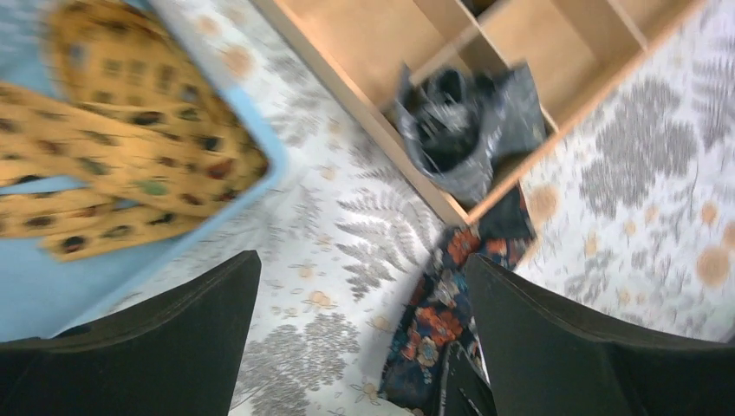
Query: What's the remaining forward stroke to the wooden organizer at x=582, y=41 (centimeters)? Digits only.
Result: 27
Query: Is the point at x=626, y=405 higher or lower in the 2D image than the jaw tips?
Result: lower
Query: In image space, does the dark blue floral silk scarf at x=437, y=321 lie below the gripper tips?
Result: yes
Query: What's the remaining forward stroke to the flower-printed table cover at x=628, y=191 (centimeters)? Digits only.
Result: 17
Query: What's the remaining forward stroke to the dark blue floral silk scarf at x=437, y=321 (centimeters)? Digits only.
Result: 4
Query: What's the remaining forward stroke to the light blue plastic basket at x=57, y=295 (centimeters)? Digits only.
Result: 5
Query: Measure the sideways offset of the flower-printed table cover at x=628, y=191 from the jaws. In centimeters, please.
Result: 26 to the right
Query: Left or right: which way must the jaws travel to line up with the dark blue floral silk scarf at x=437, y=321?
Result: right
